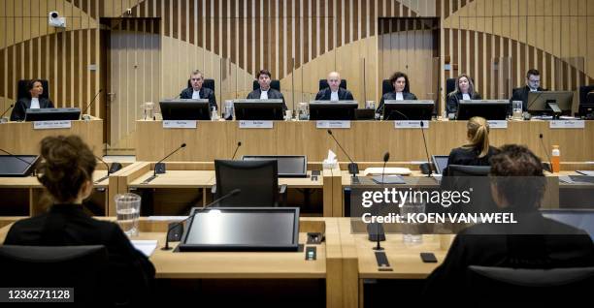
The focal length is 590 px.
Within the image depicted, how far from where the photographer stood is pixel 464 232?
181 cm

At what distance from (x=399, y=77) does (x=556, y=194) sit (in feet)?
10.8

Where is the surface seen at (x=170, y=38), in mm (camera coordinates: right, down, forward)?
(-1935, -1772, 9023)

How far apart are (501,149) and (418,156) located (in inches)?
122

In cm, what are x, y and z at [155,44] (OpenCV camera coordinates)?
(-218, -170, 912)

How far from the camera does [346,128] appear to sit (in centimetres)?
504

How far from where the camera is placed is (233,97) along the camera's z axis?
9.00 meters

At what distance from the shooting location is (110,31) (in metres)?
9.13

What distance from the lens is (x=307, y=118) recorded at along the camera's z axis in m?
5.51

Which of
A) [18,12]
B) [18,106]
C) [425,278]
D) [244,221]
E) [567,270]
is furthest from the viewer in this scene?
[18,12]

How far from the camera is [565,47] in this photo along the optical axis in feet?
29.1

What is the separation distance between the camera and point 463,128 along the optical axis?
5070 millimetres

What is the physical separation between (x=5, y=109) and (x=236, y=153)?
5532mm

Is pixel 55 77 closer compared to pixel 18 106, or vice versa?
pixel 18 106

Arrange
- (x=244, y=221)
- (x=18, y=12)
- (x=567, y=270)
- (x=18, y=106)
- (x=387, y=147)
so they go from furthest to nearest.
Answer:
(x=18, y=12) → (x=18, y=106) → (x=387, y=147) → (x=244, y=221) → (x=567, y=270)

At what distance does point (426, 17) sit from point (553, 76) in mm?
2117

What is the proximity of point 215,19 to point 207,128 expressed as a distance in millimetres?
4340

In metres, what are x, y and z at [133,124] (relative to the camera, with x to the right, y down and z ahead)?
(-2.58, -0.47, 9.31)

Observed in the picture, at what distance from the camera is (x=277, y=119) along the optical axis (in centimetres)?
516

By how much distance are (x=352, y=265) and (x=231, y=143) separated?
3.20 metres

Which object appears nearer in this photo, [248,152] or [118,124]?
[248,152]

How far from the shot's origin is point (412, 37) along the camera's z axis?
9062 millimetres

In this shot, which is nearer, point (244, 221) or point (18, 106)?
point (244, 221)
